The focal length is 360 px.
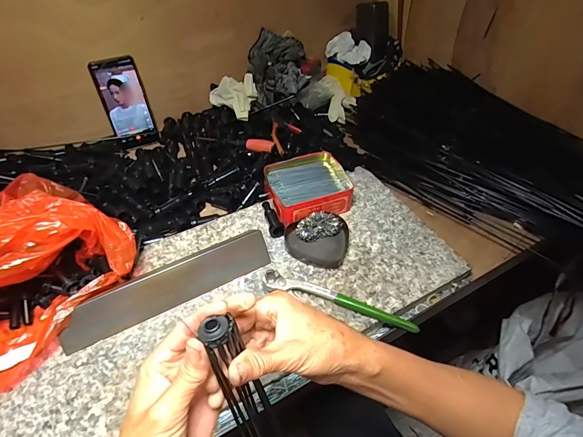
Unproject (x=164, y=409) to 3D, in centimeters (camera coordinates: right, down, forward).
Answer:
(-7.6, 11.4, 21.7)

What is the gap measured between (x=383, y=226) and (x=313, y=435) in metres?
0.337

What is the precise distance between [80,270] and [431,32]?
78.6 centimetres

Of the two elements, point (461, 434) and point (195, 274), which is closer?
point (461, 434)

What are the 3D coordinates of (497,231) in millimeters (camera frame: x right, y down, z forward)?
(331, 20, 584)

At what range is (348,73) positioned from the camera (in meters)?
0.777

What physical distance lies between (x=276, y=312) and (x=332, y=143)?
0.463 metres

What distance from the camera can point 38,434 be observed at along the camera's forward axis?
14.51 inches

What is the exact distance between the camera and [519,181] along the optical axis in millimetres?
588

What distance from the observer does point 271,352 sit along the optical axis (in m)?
0.253

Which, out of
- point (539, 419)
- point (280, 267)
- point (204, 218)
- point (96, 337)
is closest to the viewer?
point (539, 419)

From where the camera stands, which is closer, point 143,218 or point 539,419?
point 539,419

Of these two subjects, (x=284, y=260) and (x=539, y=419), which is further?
(x=284, y=260)

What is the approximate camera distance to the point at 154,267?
0.508 metres

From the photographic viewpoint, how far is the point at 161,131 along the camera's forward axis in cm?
73.7

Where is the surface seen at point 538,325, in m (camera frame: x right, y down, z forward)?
(0.568, 0.246, 0.832)

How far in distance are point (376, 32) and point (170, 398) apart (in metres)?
0.800

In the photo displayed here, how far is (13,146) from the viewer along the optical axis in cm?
62.1

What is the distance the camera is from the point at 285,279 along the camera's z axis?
0.477m

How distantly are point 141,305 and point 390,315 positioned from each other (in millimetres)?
309

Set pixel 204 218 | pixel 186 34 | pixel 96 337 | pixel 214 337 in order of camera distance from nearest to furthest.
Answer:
1. pixel 214 337
2. pixel 96 337
3. pixel 204 218
4. pixel 186 34

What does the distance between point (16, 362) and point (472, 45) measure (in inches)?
34.63

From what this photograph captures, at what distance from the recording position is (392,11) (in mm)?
776
